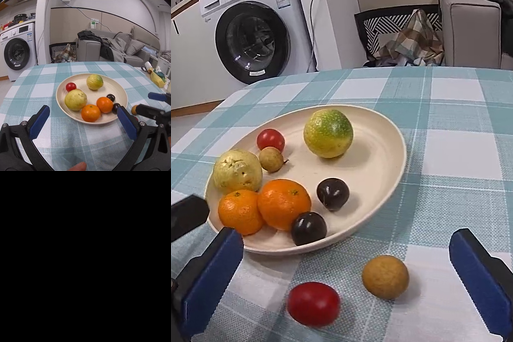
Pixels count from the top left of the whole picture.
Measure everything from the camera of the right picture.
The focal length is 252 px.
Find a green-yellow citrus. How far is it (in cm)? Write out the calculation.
Location: (327, 133)
Opposite edges: (307, 119), (349, 147)
Size in pixels = √((349 - 307)² + (147 - 119)²) = 50 px
Physical size ≈ 4.7 cm
Depth = focal length · physical size / size in pixels = 252 · 4.7 / 50 = 23.7 cm
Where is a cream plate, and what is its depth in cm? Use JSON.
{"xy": [392, 141], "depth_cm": 23.1}
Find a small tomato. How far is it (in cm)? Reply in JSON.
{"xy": [270, 139], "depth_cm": 26.2}
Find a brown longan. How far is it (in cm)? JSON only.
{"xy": [385, 276], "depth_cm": 12.8}
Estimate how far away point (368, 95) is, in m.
0.36
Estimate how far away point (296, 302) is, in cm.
12.4
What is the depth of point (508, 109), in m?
0.27
